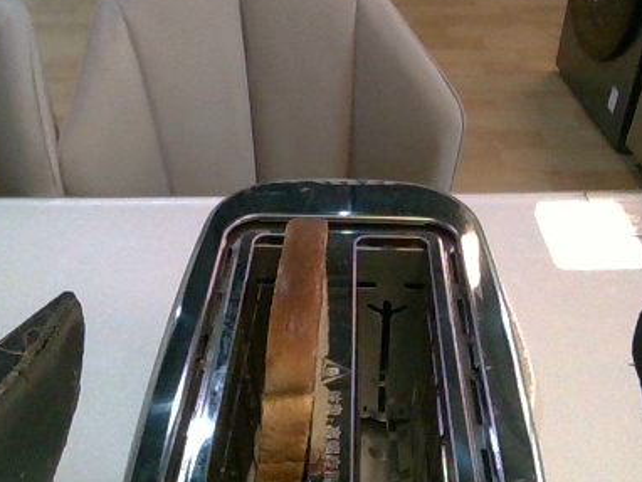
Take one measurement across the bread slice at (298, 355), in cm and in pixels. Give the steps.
Actual span: about 2.0 cm
Endpoints: (266, 351), (320, 358)
Span in the image = sqrt((320 - 266)^2 + (358 - 351)^2) = 54 px
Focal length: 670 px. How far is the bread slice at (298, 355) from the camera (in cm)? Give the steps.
Distance from the camera = focal length * actual span / span in the image = 670 * 2.0 / 54 = 24.8 cm
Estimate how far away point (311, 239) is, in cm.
29.2
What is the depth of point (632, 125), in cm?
204.7
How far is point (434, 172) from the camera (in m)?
0.862
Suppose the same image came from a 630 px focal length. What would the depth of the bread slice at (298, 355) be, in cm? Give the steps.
Distance from the camera = focal length * actual span / span in the image = 630 * 2.0 / 54 = 23.3 cm
